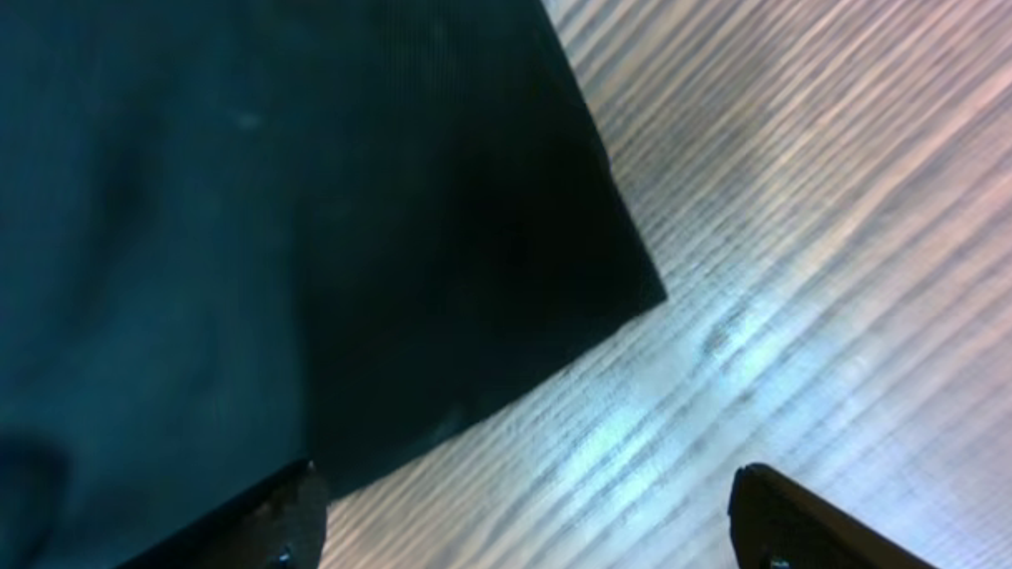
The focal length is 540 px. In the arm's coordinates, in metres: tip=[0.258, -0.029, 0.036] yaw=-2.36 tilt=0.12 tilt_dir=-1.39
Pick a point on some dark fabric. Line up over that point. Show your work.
Dark fabric: pixel (323, 252)
Going straight down, the gripper lands at: (516, 367)
Gap right in the picture: about -0.045 m
Gap up in the picture: about 0.031 m
Picture right, in the arm's axes = (cos(yaw), sin(yaw)) = (cos(-2.36), sin(-2.36)) = (-0.710, -0.704)
Picture up, in the arm's axes = (-sin(yaw), cos(yaw)) = (0.704, -0.710)
Move = gap right * picture right + gap up * picture up = -0.045 * (-0.710, -0.704) + 0.031 * (0.704, -0.710) = (0.054, 0.010) m
Goal = tip + move = (0.258, -0.029) + (0.054, 0.010) = (0.312, -0.019) m
Distance to move = sqrt(0.054^2 + 0.010^2) = 0.055 m
Lined up before moving (within 0.02 m)? 0.055 >= 0.02, so no
